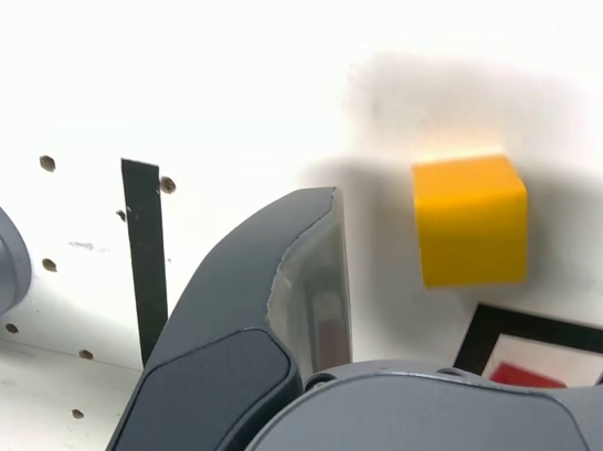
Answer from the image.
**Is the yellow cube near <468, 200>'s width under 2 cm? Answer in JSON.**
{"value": false}

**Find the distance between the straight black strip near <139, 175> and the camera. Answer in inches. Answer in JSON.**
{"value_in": 8.5}

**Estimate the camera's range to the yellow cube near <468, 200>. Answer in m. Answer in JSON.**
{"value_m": 0.159}

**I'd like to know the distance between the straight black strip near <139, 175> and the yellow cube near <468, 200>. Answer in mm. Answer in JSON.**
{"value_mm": 158}

